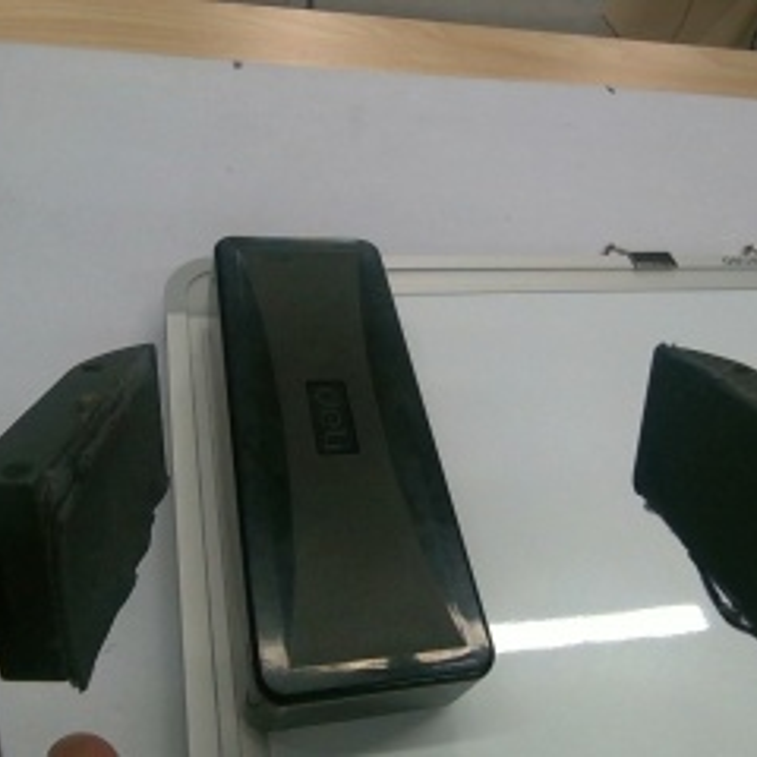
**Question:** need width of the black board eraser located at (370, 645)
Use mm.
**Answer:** 47

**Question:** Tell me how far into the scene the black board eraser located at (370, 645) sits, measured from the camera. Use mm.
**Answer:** 134

